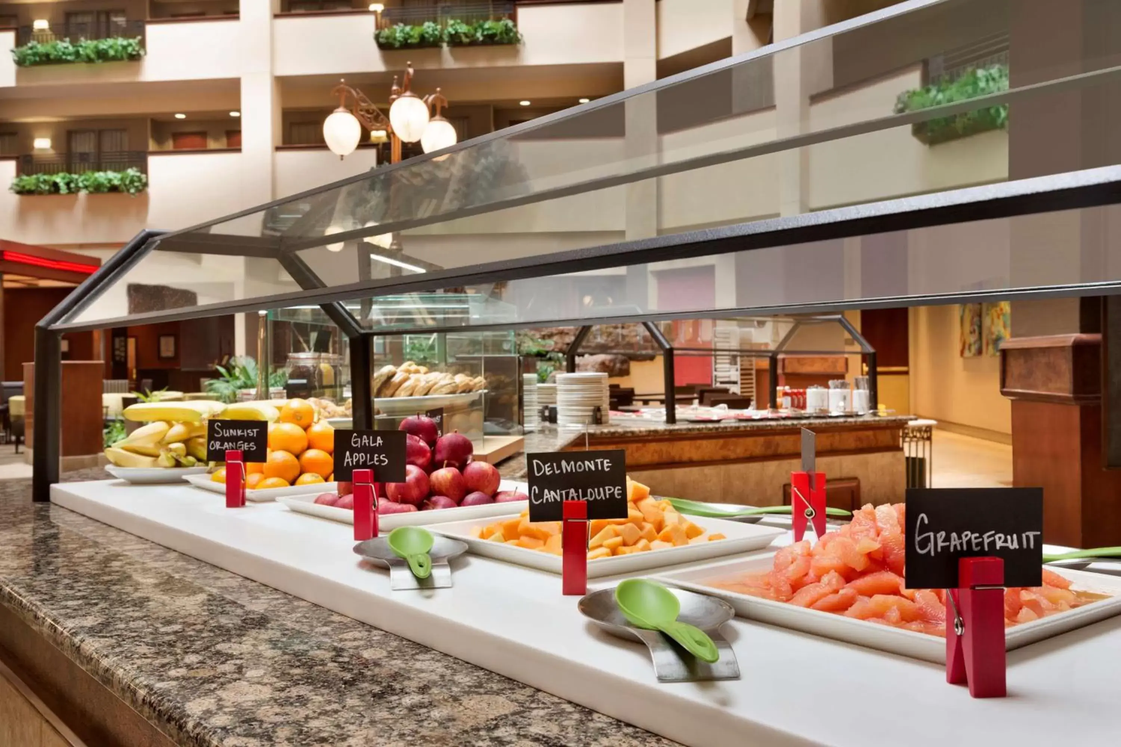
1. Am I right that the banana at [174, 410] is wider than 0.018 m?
yes
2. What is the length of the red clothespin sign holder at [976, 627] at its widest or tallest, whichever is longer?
Best guess, 0.12 m.
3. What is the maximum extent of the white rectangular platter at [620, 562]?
Best guess, 0.42 m.
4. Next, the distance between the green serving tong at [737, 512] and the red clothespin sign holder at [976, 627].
Around 0.77 m.
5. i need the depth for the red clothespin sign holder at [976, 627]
Roughly 1.11 m.
